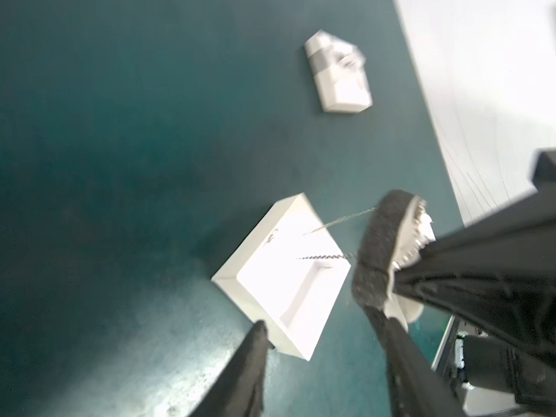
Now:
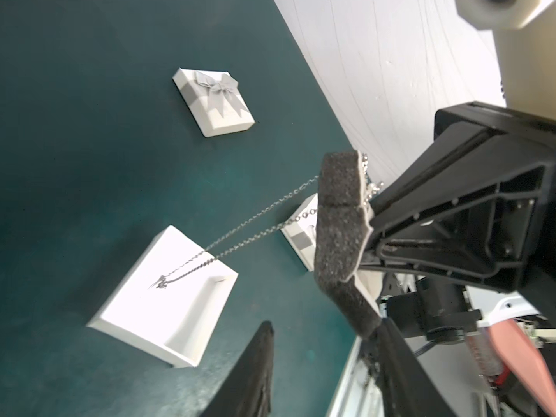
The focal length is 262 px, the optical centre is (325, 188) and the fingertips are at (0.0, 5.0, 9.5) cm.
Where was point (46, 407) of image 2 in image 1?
[166, 357]
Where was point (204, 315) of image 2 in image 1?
[306, 300]
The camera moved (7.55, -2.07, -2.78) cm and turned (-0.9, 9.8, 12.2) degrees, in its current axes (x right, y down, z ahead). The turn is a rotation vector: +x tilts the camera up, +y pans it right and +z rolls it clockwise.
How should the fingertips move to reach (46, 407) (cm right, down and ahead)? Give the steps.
In image 1: (166, 357)
Lens distortion: small
With the camera's turn undone = (166, 357) rotated by (0.9, -9.8, -12.2) degrees = (146, 408)
Parallax in x = 146 − 46 = 100 px
Pixels from centre = 146 − 325 = -179 px
Depth = (focal length × move right − pixels from centre × move ahead) / parallax = (262 × 7.55 − (-179) × (-2.78)) / 100 = (1978.1 − 497.62) / 100 = 1480.48 / 100 = 14.8 cm
Right of the camera ≈ -15.8 cm
Down from the camera ≈ 11.7 cm
Offset = (right, down, depth) − fingertips = (-15.8, 11.7, 14.8) − (0.0, 5.0, 9.5) = (-15.8, 6.7, 5.3) cm
Between the fingers? no
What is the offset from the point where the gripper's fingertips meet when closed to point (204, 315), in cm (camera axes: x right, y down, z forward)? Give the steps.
In image 1: (306, 300)
Lens distortion: small
With the camera's turn undone = (306, 300) rotated by (0.9, -9.8, -12.2) degrees = (285, 304)
Parallax in x = 285 − 204 = 81 px
Pixels from centre = 285 − 325 = -40 px
Depth = (focal length × move right − pixels from centre × move ahead) / parallax = (262 × 7.55 − (-40) × (-2.78)) / 81 = (1978.1 − 111.2) / 81 = 1866.9 / 81 = 23.0 cm
Right of the camera ≈ -10.7 cm
Down from the camera ≈ 10.5 cm
Offset = (right, down, depth) − fingertips = (-10.7, 10.5, 23.0) − (0.0, 5.0, 9.5) = (-10.7, 5.5, 13.5) cm
Between the fingers? no
